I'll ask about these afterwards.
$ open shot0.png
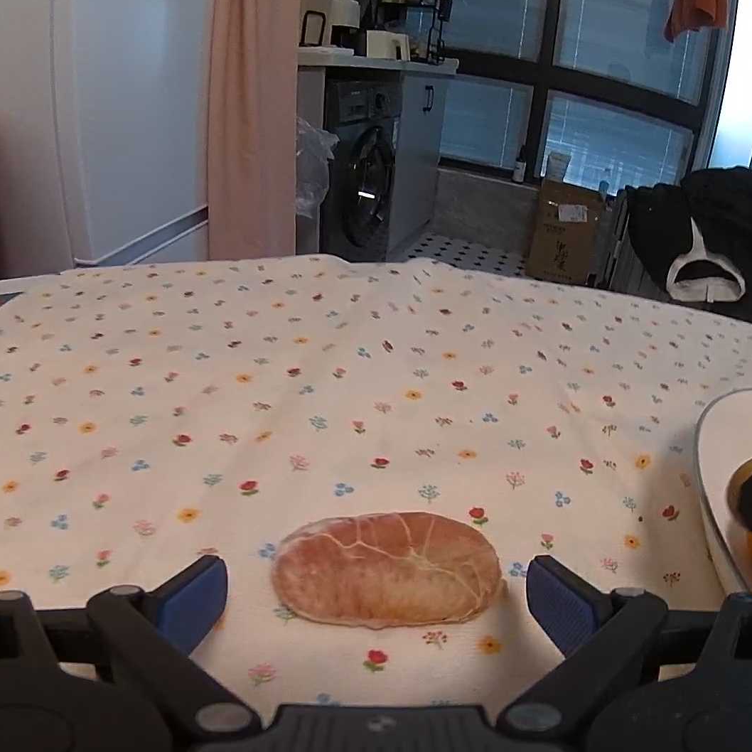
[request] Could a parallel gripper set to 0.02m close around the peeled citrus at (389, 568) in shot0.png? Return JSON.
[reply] {"result": false}
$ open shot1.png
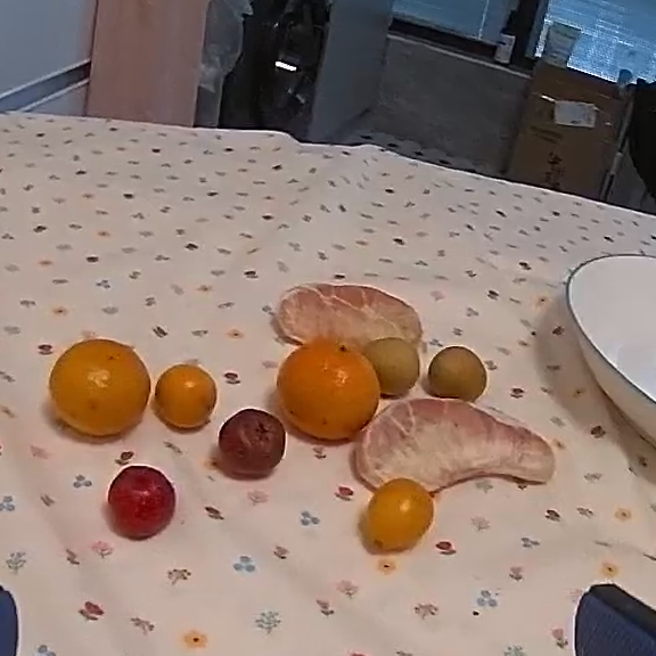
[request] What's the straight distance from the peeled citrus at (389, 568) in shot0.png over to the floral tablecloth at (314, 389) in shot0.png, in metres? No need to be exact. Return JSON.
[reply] {"result_m": 0.11}
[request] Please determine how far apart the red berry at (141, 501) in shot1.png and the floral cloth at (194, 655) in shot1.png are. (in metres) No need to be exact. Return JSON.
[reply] {"result_m": 0.06}
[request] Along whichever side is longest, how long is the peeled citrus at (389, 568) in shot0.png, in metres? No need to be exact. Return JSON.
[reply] {"result_m": 0.07}
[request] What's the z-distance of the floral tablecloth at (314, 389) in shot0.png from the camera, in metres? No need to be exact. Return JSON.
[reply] {"result_m": 0.24}
